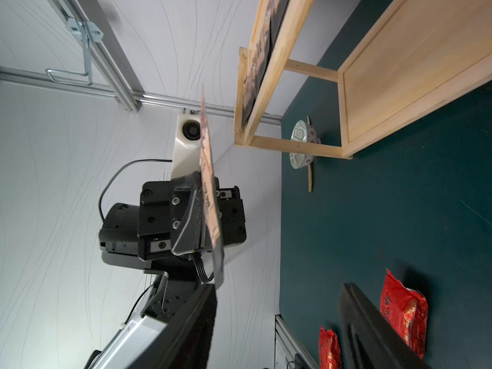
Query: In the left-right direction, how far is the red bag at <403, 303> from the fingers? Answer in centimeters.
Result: 15.6 cm to the right
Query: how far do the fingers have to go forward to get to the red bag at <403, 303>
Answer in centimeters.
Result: Approximately 9.9 cm
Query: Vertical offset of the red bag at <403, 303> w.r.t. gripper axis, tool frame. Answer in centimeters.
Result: 14.9 cm down
